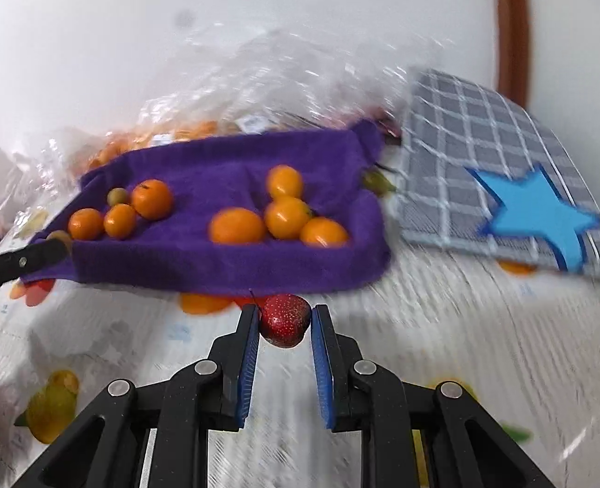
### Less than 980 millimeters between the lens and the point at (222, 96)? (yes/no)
yes

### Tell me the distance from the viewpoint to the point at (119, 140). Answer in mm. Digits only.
429

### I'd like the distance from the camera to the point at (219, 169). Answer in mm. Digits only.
331

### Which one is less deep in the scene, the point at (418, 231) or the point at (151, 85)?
point at (418, 231)

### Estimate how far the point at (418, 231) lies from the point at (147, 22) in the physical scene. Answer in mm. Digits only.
559

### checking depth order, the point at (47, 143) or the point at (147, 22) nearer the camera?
point at (47, 143)

